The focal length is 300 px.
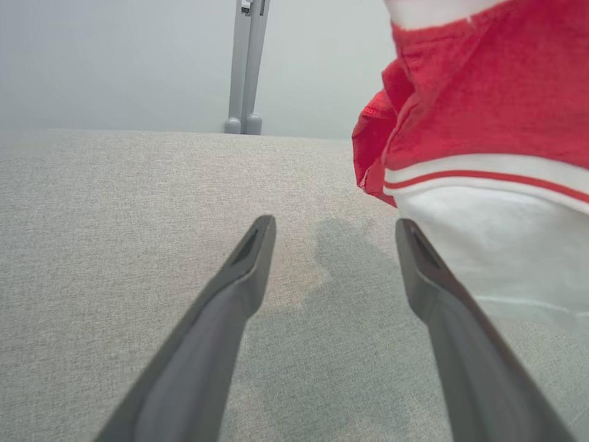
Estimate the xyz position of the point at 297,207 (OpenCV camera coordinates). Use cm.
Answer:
(0.4, -1.6, 35.0)

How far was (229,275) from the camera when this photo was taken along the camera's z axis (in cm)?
8.1

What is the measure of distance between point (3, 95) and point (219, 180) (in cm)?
50.6

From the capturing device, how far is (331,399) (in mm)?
223

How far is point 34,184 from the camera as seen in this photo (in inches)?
11.86

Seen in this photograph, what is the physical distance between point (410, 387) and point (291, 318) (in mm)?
113

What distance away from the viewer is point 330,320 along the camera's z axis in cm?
26.1

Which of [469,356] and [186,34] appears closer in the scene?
[469,356]

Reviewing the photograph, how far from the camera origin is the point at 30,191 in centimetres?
29.3

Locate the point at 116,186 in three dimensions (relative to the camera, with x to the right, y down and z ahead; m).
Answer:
(-0.182, -0.036, 0.319)

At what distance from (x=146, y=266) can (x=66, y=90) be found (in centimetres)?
52.0

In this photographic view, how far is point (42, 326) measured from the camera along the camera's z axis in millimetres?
216

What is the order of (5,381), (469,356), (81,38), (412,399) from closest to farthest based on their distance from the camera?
(469,356) < (5,381) < (412,399) < (81,38)

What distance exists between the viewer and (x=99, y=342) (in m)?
0.216

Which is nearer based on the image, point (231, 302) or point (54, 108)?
point (231, 302)

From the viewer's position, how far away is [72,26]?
50.8cm

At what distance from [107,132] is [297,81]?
1.560 ft

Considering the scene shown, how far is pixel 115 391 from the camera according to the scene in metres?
0.200

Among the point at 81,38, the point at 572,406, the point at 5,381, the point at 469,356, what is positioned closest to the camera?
the point at 469,356

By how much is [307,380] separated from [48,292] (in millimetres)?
203

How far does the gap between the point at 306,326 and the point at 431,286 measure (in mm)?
195

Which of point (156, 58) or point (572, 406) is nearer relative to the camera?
point (572, 406)

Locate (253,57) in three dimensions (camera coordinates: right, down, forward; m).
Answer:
(-0.089, -0.360, 0.652)
